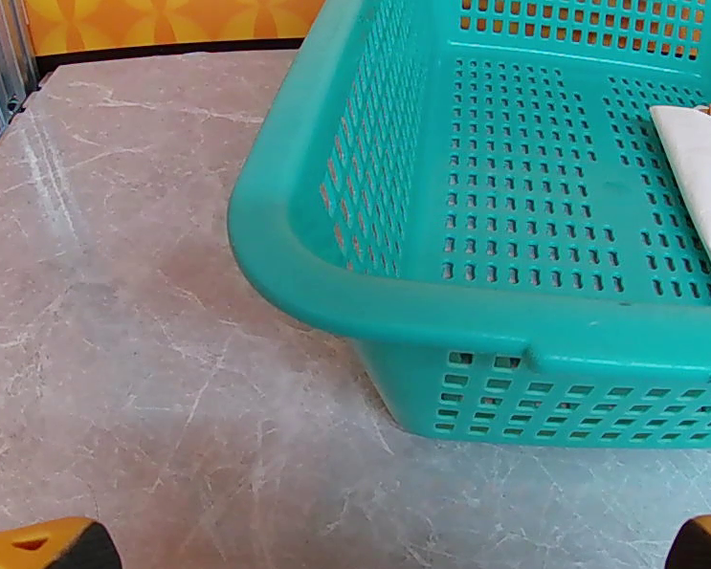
How far off is the spot at pixel 213,475 from whoever took this picture? [cm] No need to be exact. Answer: 20
How far is the teal basket seen at 382,298 from the spot at pixel 433,409? [cm] No need to be exact. Answer: 7
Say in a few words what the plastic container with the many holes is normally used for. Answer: holding and carrying items
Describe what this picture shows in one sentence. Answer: A teal plastic basket with a white item partly visible inside sits on a marble-patterned surface, with an orange patterned backdrop behind it and orange-and-black gripper tips at the bottom corners.
depth from camera for the spot at pixel 652,496
[cm] No need to be exact. Answer: 19
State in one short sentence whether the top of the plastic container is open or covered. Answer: The top of the container is open.
Guess how far the teal basket seen at 382,298 is from the lens. [cm] No need to be exact. Answer: 12
